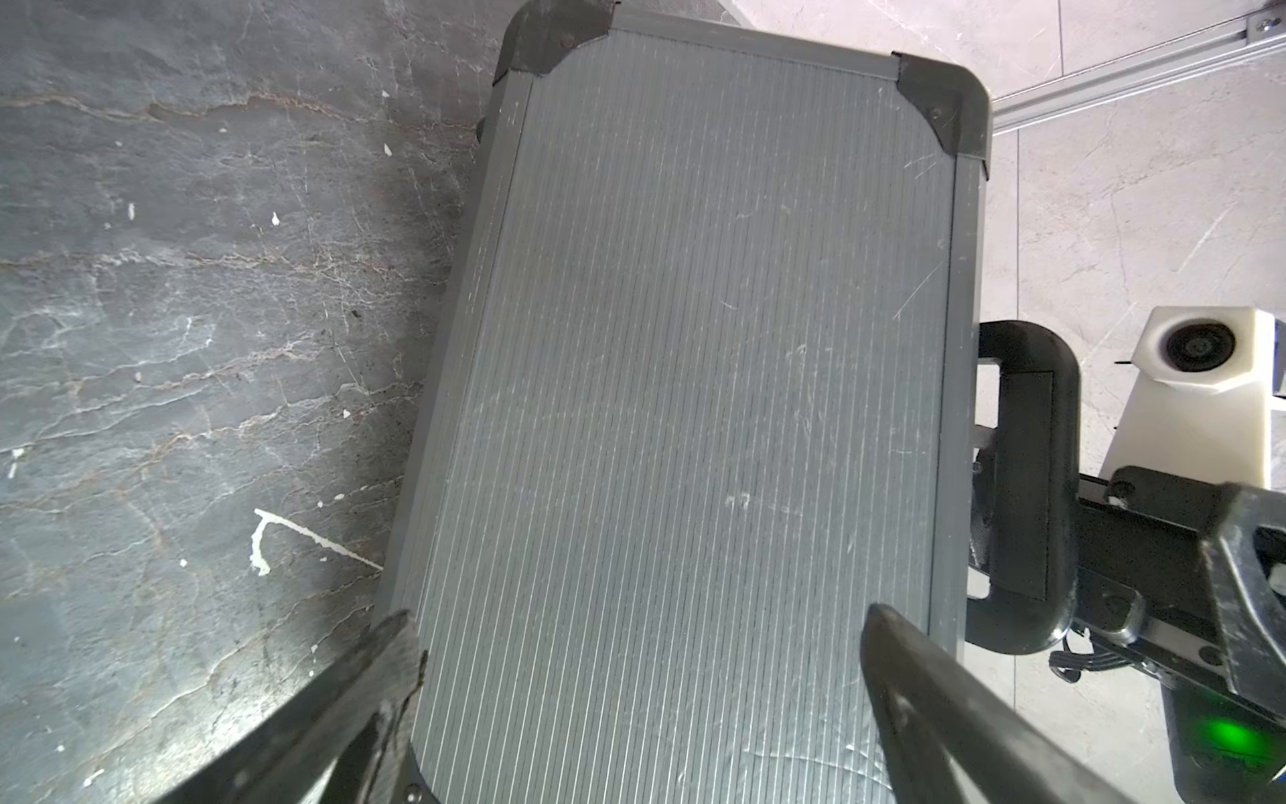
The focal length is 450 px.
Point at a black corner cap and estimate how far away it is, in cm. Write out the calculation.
Pixel: (944, 90)
Edge pixels: (917, 56), (989, 151)
Size in the image = √((989 - 917)² + (151 - 56)²) = 119 px
Real size ≈ 4.8 cm
Depth = focal length · real size / size in the image = 450 · 4.8 / 119 = 18.2 cm
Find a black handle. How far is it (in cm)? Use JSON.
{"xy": [1025, 484], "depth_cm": 17.8}
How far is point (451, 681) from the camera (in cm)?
15.8
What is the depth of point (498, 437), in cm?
16.7
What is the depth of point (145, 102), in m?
0.158
